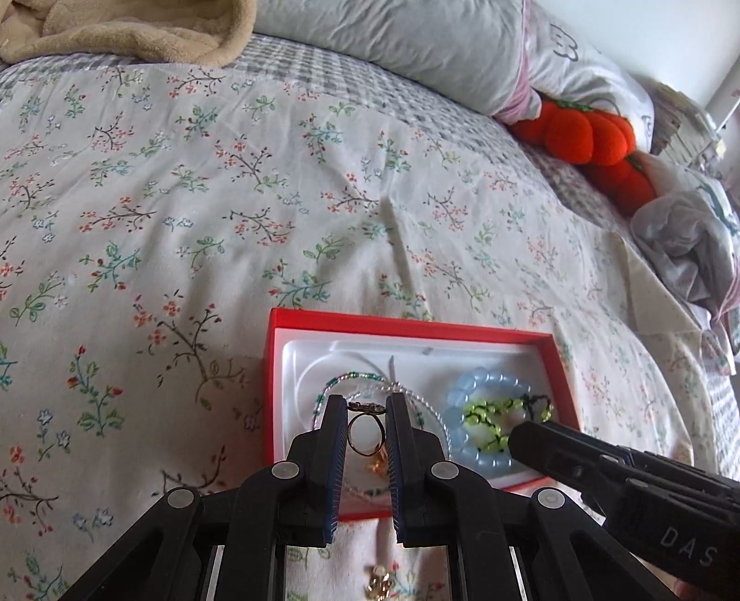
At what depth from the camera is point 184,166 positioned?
26.3cm

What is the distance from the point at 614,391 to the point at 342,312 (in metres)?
0.314

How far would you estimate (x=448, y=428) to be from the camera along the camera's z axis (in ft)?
0.533

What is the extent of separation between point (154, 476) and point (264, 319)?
0.377ft

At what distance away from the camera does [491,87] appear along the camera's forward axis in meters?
0.510

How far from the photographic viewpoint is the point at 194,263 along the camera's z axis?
0.657 feet

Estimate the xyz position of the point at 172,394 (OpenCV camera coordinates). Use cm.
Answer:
(-10.5, 4.4, 15.3)

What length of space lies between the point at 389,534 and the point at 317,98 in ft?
1.301

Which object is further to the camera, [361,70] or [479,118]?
[479,118]

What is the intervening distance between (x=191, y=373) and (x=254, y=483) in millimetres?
116

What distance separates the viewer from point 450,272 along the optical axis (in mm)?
291

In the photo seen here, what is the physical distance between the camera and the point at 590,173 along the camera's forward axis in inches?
25.39

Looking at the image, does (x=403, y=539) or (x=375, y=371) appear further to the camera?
(x=375, y=371)

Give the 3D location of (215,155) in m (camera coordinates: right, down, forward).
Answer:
(-0.155, -0.155, 0.284)

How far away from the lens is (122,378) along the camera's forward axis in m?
0.144

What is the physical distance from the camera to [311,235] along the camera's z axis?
26.5cm

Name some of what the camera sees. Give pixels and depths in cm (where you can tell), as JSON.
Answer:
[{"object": "thin dark ring", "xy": [365, 407]}, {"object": "floral bedspread", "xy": [184, 208], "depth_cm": 22.6}, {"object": "red box", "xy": [407, 323], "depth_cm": 17.1}]

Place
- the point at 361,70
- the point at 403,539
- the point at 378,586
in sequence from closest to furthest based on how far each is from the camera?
the point at 403,539 → the point at 378,586 → the point at 361,70
